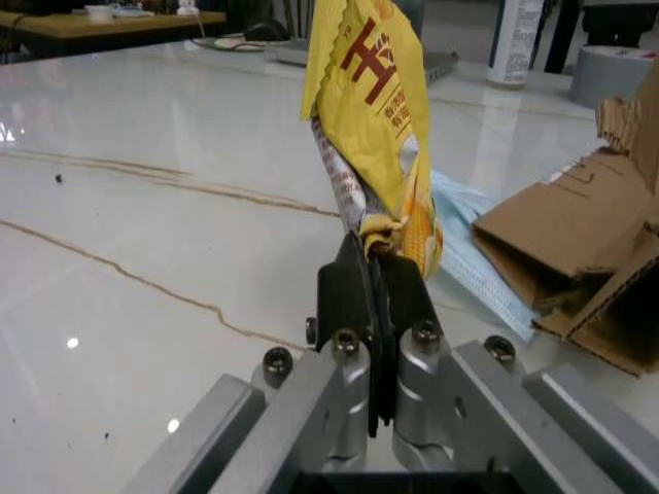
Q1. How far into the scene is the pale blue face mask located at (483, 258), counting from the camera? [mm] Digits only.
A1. 175

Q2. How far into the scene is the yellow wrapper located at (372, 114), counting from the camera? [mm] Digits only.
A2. 120

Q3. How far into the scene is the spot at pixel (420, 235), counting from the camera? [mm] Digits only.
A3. 127

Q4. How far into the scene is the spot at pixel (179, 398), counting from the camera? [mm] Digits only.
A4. 127

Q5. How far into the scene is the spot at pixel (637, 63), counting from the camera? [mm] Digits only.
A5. 383

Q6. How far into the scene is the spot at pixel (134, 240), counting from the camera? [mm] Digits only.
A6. 202

